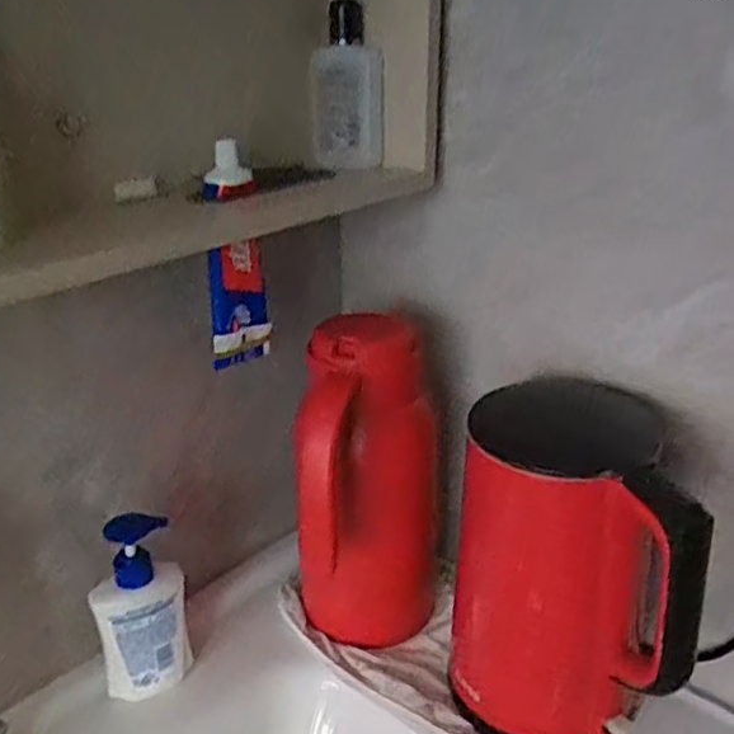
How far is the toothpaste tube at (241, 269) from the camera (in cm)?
60.6
